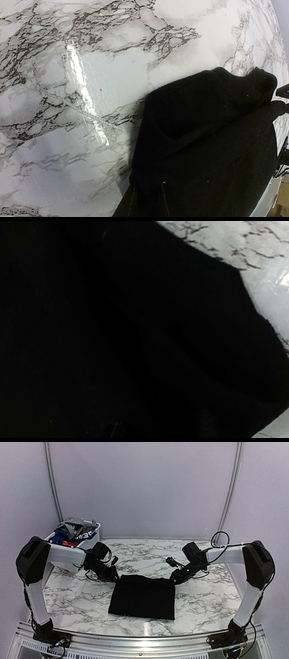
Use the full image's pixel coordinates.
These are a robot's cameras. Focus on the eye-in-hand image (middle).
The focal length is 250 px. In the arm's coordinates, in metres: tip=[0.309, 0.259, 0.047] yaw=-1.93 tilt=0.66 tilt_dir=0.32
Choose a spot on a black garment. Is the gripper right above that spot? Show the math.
Black garment: at (74, 314)
Spot straight below the gripper: (183, 409)
Error right in the image: about -0.066 m
Error up in the image: about 0.050 m
Image right, in the arm's axes = (cos(yaw), sin(yaw)) = (cos(-1.93), sin(-1.93)) = (-0.352, -0.936)
Image up, in the arm's axes = (-sin(yaw), cos(yaw)) = (0.936, -0.352)
Move = error right * image right + error up * image up = -0.066 * (-0.352, -0.936) + 0.050 * (0.936, -0.352) = (0.070, 0.044) m
New position = tip + move = (0.309, 0.259) + (0.070, 0.044) = (0.379, 0.303) m
Length of the move = sqrt(0.070^2 + 0.044^2) = 0.083 m
Lined up (within 0.02 m)? 0.083 >= 0.02, so no
